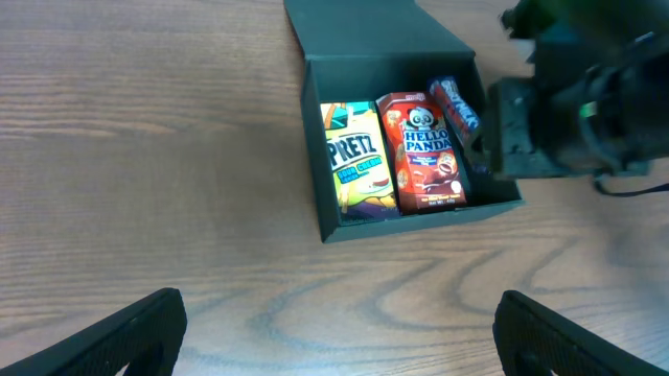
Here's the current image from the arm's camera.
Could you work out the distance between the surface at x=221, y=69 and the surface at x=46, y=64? ~18.9cm
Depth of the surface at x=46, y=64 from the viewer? It's roughly 37.9cm from the lens.
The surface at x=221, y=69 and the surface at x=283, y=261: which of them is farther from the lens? The surface at x=221, y=69 sits farther back.
